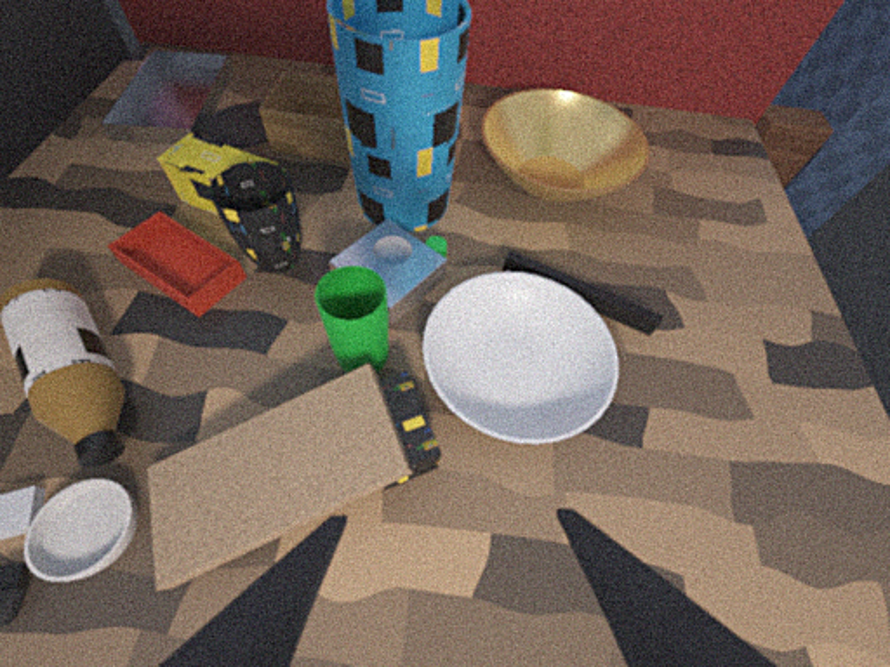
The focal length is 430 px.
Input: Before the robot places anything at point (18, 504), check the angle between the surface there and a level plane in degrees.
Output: 0°.
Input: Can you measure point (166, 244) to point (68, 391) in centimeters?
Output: 21.5 cm.
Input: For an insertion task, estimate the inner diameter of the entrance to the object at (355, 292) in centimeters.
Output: 5.5 cm.
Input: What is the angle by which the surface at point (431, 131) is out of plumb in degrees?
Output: 1°.
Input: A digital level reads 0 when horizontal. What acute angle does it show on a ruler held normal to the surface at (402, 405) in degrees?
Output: 90°.
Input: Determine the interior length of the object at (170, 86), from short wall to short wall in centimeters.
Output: 19.0 cm.
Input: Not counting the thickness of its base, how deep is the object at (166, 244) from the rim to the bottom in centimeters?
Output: 2.3 cm.
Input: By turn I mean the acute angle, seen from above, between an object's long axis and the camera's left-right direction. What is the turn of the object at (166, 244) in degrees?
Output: 33°.
